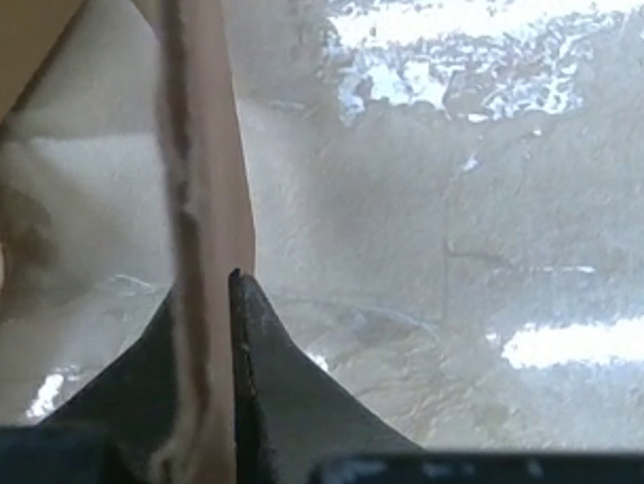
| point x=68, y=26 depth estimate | 23.5 cm |
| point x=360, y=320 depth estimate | 24.1 cm |
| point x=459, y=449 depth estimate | 24.2 cm |
